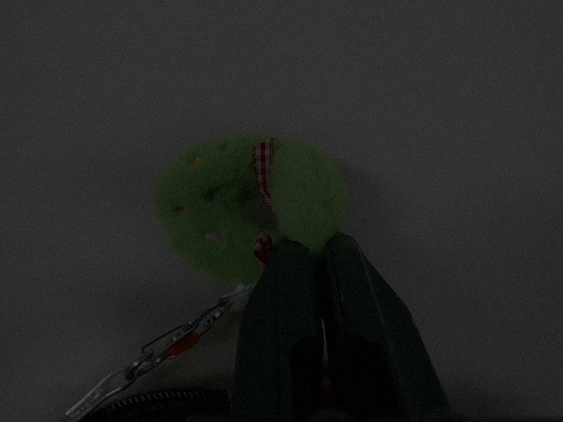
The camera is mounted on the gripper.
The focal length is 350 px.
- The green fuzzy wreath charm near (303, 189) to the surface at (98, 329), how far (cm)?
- About 9.3 cm
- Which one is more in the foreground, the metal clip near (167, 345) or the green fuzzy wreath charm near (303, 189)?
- The green fuzzy wreath charm
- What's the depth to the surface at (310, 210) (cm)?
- About 8.5 cm
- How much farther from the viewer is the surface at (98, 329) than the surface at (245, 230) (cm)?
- About 2.5 cm
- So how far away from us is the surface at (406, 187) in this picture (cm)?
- About 11.9 cm
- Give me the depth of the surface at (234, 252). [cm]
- About 9.9 cm
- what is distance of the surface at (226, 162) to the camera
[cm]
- About 10.0 cm
